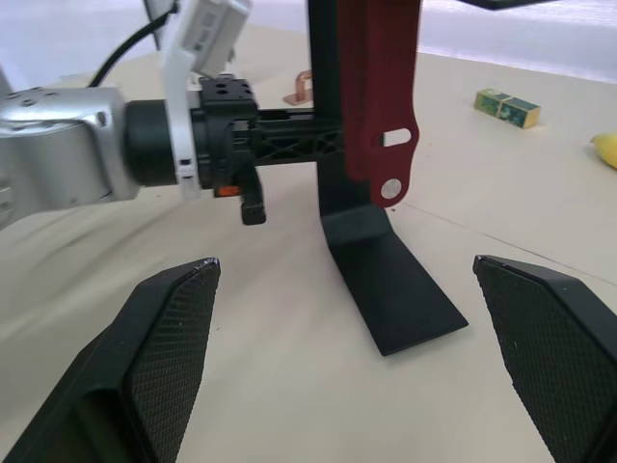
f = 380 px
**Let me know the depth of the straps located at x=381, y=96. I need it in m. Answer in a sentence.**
The distance from the camera to the straps located at x=381, y=96 is 0.137m.

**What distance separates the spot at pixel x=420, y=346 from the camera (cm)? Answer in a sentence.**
The range from the camera to the spot at pixel x=420, y=346 is 21.9cm.

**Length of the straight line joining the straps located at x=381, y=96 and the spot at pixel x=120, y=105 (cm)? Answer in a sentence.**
The spot at pixel x=120, y=105 lies at a distance from the straps located at x=381, y=96 of about 13.3cm.

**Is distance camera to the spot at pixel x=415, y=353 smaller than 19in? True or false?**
True.

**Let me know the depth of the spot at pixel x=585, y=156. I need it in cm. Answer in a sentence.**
The distance between the lens and the spot at pixel x=585, y=156 is 36.4cm.

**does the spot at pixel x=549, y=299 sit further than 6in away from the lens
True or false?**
False.

